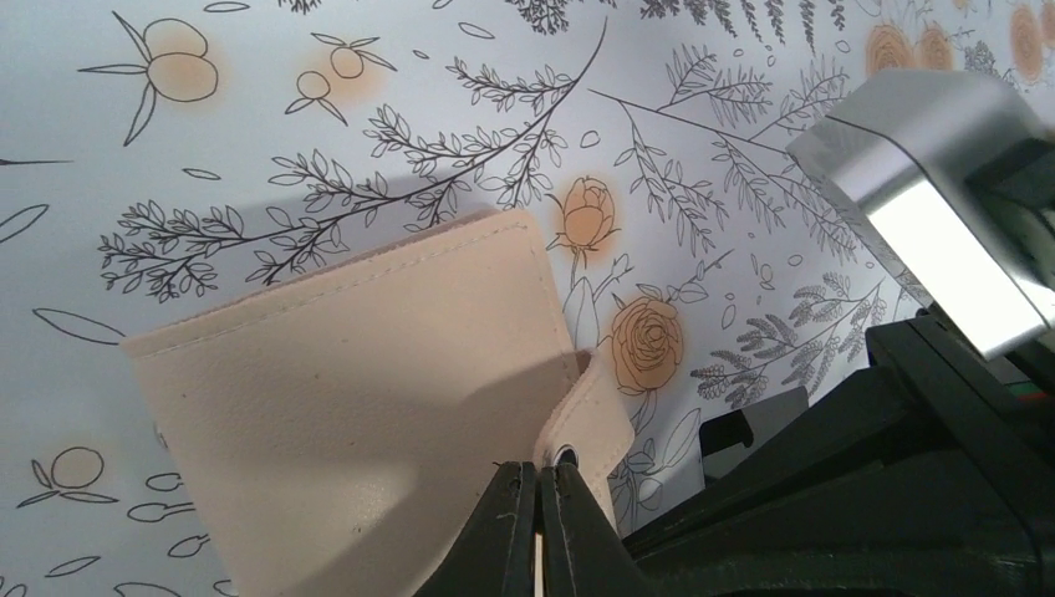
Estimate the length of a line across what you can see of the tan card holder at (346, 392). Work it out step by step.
Actual size ≈ 7.4 cm
Opposite edges: (190, 496), (575, 353)
Size in the image = √((575 − 190)² + (496 − 353)²) = 411 px
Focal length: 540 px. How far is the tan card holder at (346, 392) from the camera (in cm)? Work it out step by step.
Depth = focal length × actual size ÷ size in the image = 540 × 7.4 ÷ 411 = 9.7 cm
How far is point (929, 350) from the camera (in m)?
0.121
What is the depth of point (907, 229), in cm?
7.6
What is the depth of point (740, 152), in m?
0.173
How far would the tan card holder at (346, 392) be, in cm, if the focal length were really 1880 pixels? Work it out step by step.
Depth = focal length × actual size ÷ size in the image = 1880 × 7.4 ÷ 411 = 33.8 cm
